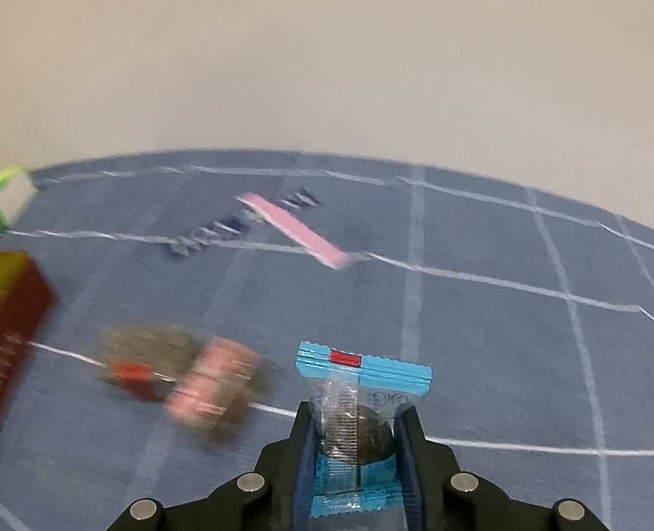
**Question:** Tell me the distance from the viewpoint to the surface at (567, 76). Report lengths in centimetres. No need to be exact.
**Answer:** around 27 centimetres

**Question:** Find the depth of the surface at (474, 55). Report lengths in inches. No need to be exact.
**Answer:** around 12 inches

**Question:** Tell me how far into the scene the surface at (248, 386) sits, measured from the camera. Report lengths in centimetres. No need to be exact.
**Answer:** around 19 centimetres

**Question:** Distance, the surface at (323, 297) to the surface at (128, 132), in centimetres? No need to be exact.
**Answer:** around 41 centimetres

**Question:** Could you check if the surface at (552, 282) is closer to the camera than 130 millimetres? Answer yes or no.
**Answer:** no

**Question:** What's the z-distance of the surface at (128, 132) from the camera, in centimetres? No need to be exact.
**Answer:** around 44 centimetres

